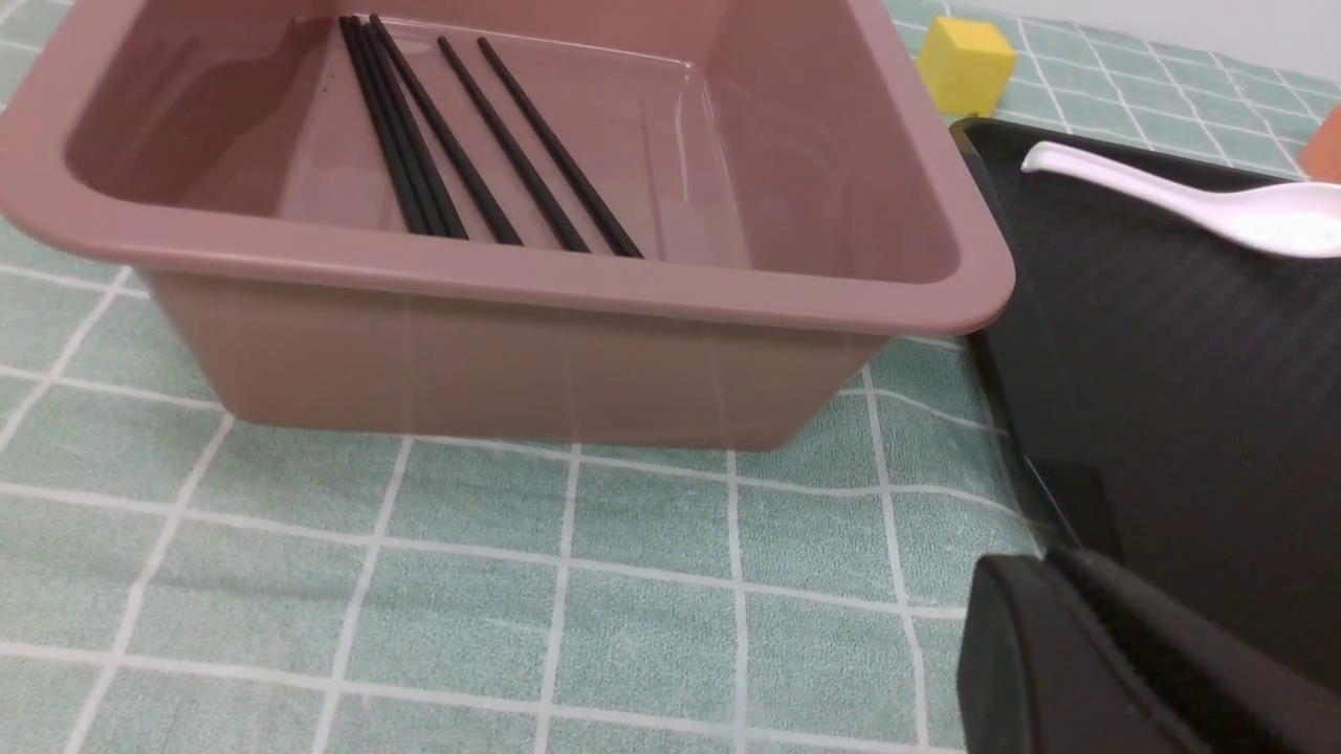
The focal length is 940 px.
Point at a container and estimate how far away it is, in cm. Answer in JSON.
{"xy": [524, 276], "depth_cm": 19.0}
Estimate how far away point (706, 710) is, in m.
0.225
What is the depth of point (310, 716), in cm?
20.4
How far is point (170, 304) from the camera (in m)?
0.201
